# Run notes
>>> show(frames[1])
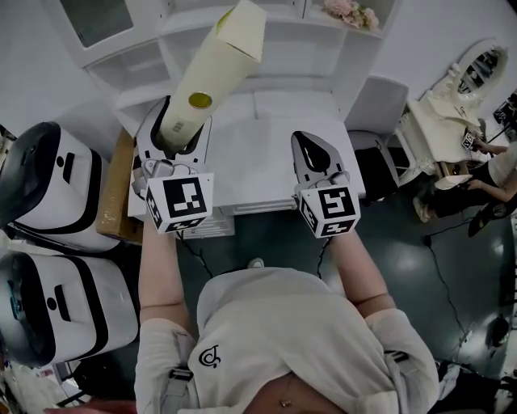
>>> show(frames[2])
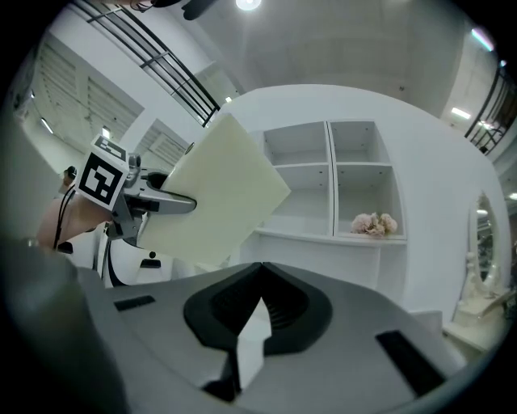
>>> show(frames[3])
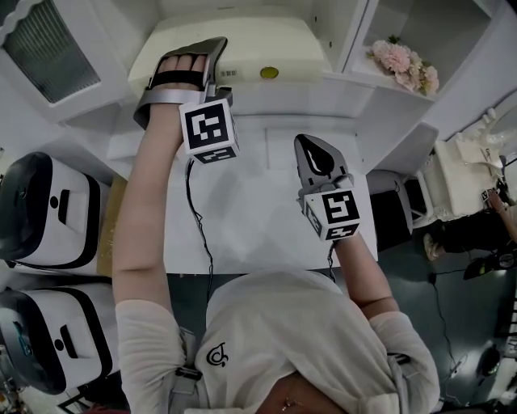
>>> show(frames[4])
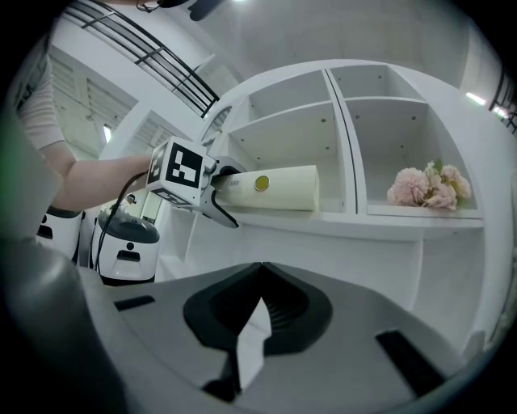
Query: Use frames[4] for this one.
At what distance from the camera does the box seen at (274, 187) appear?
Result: 19.2 centimeters
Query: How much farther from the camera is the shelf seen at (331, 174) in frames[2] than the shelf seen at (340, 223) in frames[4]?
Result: 28.9 centimeters
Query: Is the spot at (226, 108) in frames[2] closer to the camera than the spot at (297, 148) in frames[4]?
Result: no
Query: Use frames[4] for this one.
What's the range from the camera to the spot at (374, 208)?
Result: 14.5 centimeters
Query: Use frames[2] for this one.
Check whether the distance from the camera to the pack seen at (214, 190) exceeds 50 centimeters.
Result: no
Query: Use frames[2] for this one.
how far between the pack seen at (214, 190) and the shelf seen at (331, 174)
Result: 46.8 centimeters
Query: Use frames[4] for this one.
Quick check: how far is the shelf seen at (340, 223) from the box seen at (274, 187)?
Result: 12.1 centimeters
